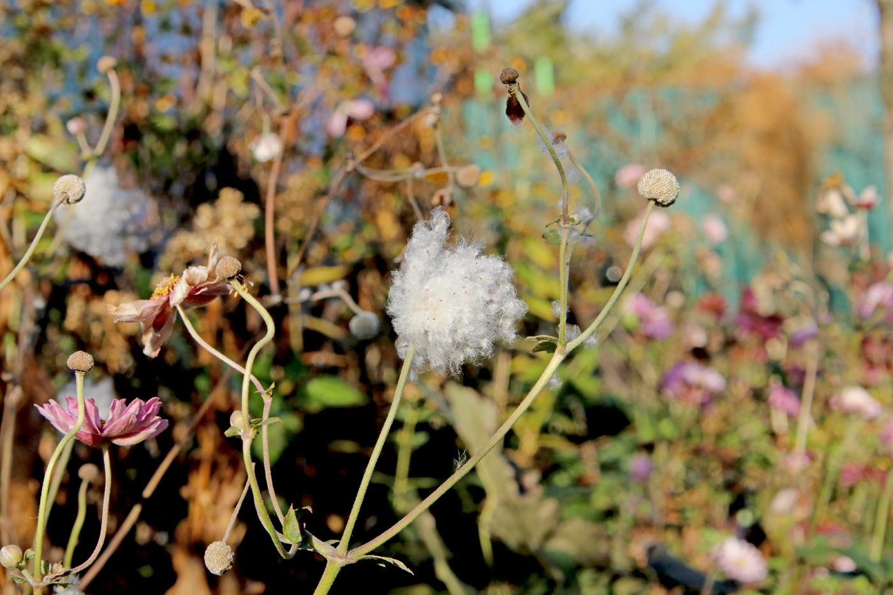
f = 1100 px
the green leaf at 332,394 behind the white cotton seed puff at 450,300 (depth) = 21.6cm.
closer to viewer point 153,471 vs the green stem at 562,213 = The green stem at 562,213.
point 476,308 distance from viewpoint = 27.6cm.
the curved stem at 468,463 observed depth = 25.9cm.
